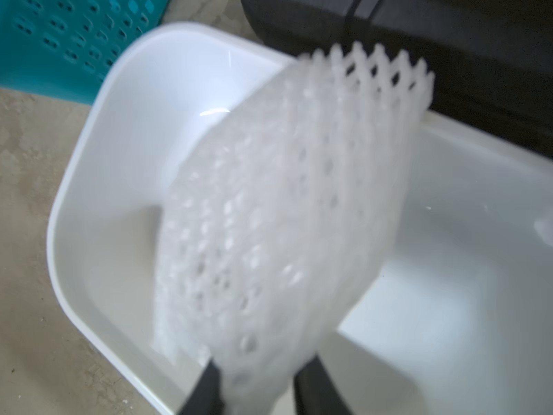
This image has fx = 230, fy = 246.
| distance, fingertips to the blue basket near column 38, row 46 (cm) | 18.4 |
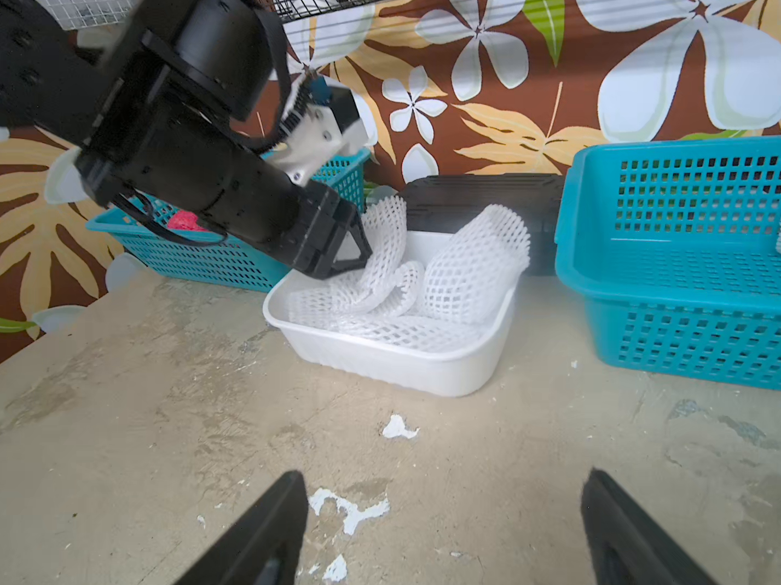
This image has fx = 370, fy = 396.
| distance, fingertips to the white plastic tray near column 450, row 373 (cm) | 19.0 |
